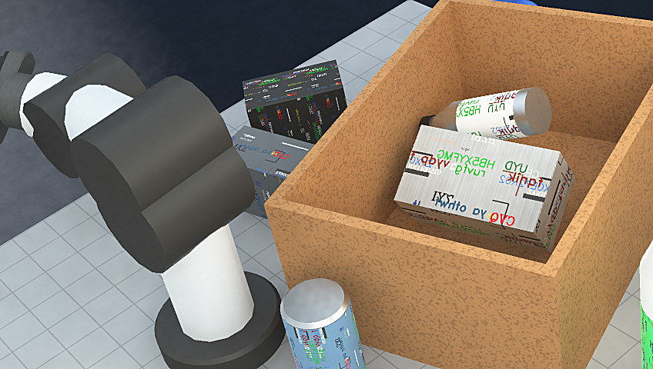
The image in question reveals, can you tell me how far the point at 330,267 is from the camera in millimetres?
1129

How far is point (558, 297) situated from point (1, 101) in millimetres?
718

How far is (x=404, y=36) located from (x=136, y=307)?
1.907 feet

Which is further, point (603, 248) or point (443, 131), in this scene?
point (443, 131)

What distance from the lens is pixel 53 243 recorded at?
1.41 meters

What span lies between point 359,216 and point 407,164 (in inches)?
3.09

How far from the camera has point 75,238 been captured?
1.41 metres

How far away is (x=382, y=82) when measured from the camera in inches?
49.19

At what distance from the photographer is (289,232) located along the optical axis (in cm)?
112.7

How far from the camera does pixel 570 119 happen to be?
136.9 cm

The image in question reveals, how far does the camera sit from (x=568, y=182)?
1236mm

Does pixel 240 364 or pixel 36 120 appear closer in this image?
pixel 240 364

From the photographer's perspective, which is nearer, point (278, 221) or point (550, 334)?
point (550, 334)

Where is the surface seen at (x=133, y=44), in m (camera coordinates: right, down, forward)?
(-0.568, -0.412, 3.391)

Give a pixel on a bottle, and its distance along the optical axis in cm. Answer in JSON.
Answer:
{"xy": [497, 114], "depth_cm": 123.9}

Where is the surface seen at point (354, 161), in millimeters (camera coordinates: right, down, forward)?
(30, -24, 1232)

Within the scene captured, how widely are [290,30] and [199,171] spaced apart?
88.85 inches

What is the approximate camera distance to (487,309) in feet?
3.42
